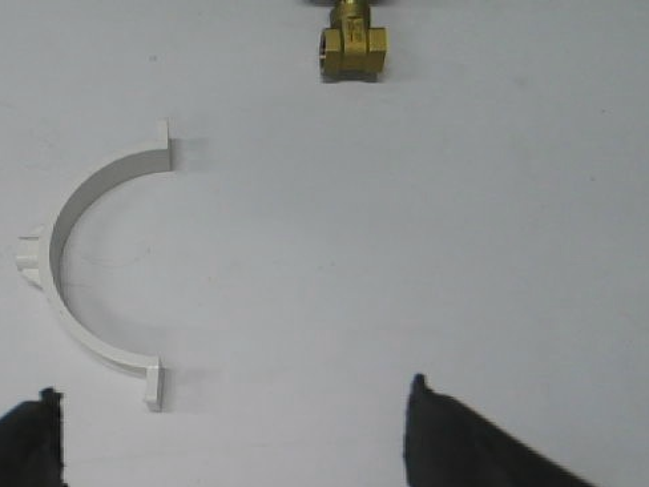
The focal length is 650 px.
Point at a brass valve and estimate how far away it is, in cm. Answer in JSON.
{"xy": [353, 45], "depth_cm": 36.4}
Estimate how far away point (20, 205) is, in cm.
34.6
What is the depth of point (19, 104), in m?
0.372
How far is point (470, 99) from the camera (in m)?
0.376
